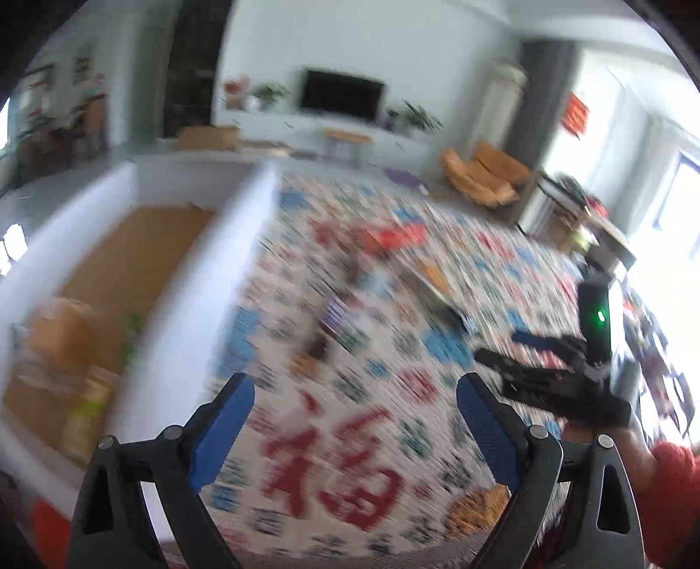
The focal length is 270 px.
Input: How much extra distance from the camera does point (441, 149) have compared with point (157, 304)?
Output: 7.4 ft.
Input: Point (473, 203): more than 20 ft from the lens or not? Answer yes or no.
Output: No.
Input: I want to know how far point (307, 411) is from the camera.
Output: 0.7 ft.
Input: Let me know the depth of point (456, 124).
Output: 7.5 ft.
